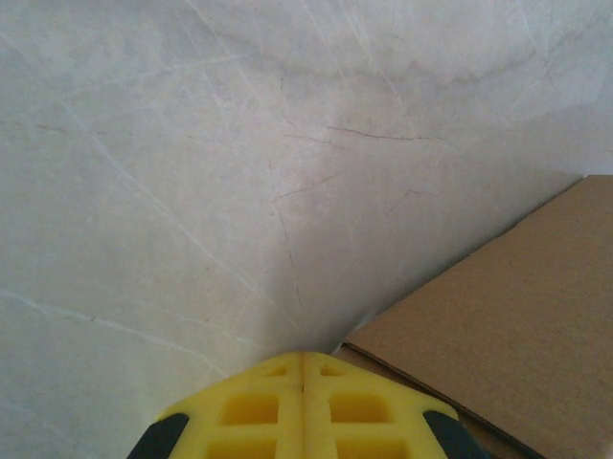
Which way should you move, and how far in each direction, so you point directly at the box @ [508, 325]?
Right 44mm, up 19mm

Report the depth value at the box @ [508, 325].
Around 80mm

